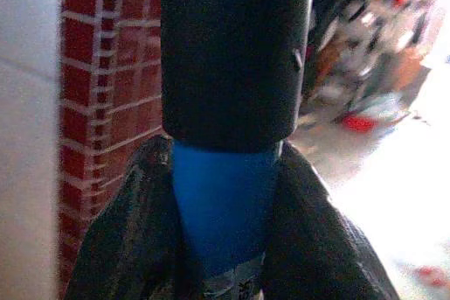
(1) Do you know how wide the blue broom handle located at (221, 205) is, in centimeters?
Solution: roughly 1.7 cm
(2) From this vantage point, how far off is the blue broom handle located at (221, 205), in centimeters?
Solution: roughly 6.4 cm
